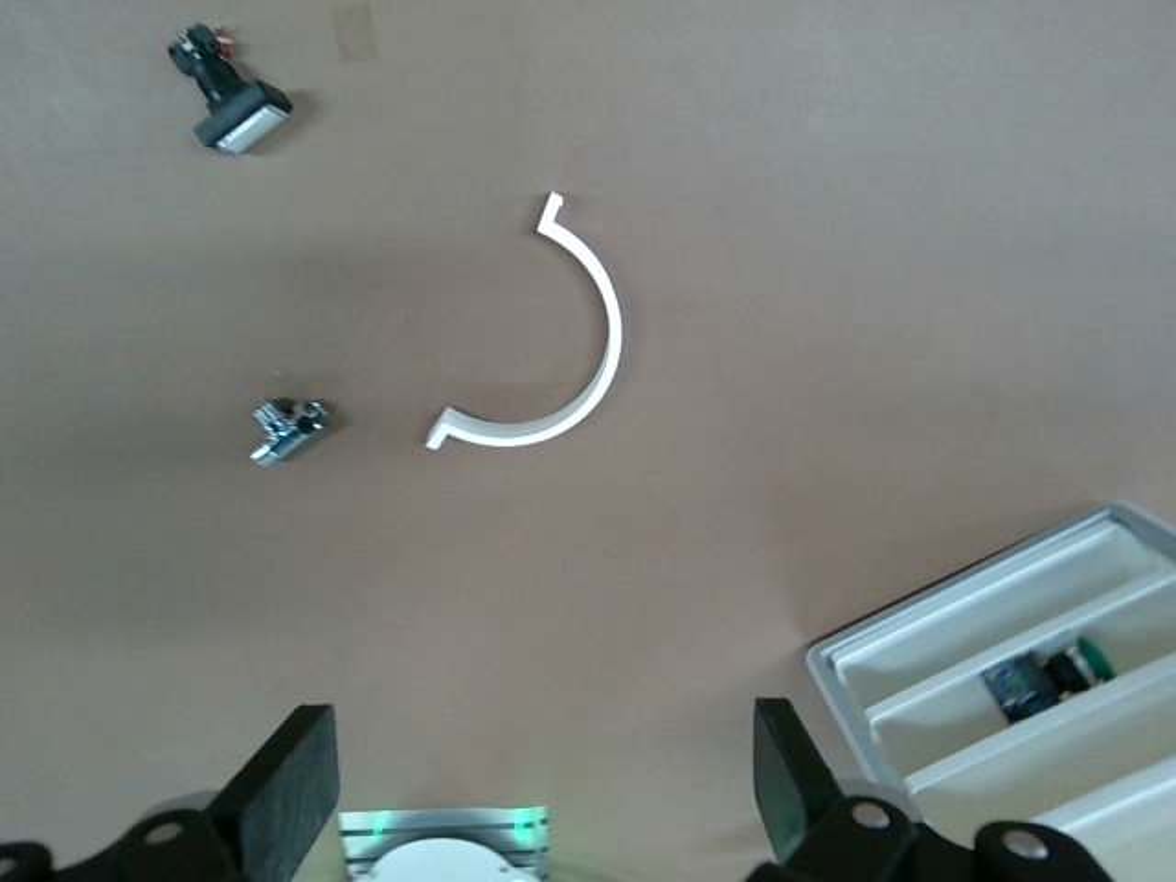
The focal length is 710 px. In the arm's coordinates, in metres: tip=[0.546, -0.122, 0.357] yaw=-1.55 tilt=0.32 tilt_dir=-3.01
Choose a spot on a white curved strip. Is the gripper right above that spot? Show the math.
White curved strip: pixel (454, 423)
Where the gripper would land: (556, 333)
Offset right in the picture ≈ -0.074 m
Offset up in the picture ≈ -0.060 m
Picture right, in the arm's axes = (cos(yaw), sin(yaw)) = (cos(-1.55), sin(-1.55)) = (0.021, -1.000)
Picture up, in the arm's axes = (-sin(yaw), cos(yaw)) = (1.000, 0.021)
Move = offset right * picture right + offset up * picture up = -0.074 * (0.021, -1.000) + (-0.060) * (1.000, 0.021) = (-0.062, 0.073) m
New position = tip + move = (0.546, -0.122) + (-0.062, 0.073) = (0.484, -0.049) m
Length of the move = sqrt((-0.062)^2 + 0.073^2) = 0.096 m
Lined up (within 0.02 m)? 0.096 >= 0.02, so no
